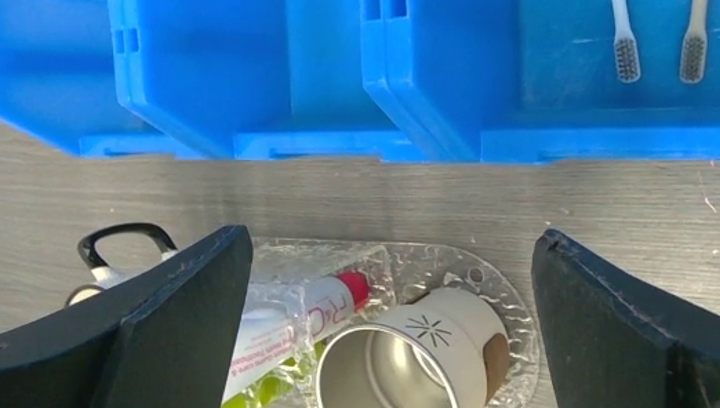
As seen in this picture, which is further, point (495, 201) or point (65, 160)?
point (65, 160)

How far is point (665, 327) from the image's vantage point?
0.267ft

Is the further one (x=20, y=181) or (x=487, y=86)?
(x=20, y=181)

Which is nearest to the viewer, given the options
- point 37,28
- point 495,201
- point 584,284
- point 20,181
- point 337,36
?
point 584,284

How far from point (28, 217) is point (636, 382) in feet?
2.06

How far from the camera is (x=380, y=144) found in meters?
0.29

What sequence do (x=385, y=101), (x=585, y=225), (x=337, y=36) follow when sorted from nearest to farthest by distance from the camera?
(x=385, y=101) < (x=585, y=225) < (x=337, y=36)

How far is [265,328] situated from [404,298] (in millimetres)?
100

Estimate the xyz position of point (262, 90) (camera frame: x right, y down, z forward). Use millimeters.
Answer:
(-58, -70, 365)

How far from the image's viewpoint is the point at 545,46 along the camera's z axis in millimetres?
290

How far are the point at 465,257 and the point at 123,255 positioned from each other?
0.32 meters

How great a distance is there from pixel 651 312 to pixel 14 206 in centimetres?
64.8

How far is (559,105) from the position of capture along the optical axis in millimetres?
292

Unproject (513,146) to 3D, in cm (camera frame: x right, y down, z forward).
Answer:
(6.7, -2.5, 25.5)

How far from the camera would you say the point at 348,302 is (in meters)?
0.34

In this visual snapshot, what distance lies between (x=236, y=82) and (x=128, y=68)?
0.06 m

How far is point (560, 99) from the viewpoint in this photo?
0.955ft

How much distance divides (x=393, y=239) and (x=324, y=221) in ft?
0.17

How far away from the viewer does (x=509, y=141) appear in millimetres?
256

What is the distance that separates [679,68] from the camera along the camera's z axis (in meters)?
0.26

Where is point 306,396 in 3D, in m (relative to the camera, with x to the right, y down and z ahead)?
(-0.026, 0.097, 0.309)

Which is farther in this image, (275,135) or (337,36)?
(337,36)

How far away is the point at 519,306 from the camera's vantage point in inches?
12.86
